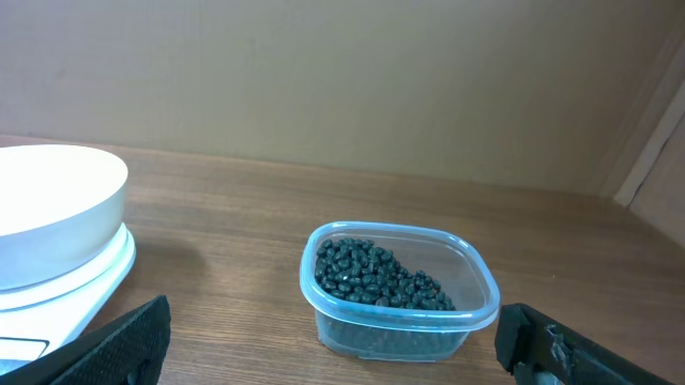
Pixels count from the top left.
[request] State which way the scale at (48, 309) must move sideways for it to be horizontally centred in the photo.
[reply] Right
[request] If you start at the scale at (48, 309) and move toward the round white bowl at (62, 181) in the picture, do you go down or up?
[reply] Up
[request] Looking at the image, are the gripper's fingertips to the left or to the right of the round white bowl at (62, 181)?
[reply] Right
